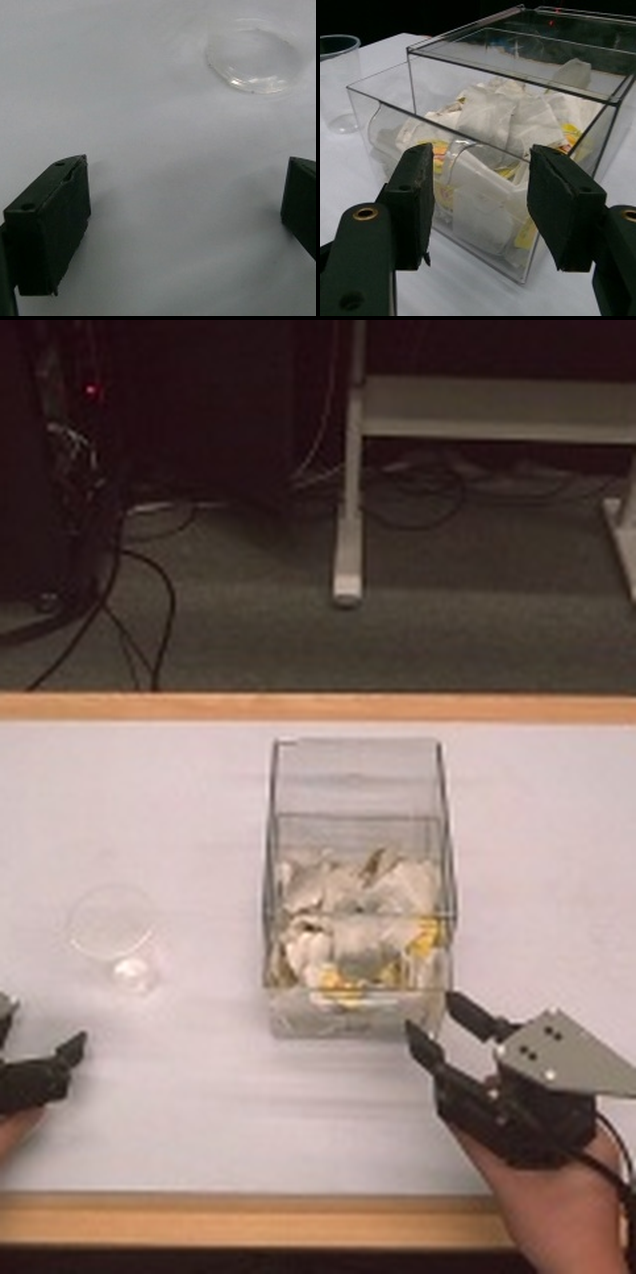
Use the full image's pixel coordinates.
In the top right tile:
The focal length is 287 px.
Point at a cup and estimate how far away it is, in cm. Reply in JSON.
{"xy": [328, 73], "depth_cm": 28.3}
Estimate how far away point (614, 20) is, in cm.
28.2
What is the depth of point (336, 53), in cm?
27.4
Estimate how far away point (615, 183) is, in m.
0.255
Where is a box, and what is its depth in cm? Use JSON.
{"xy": [508, 132], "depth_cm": 19.4}
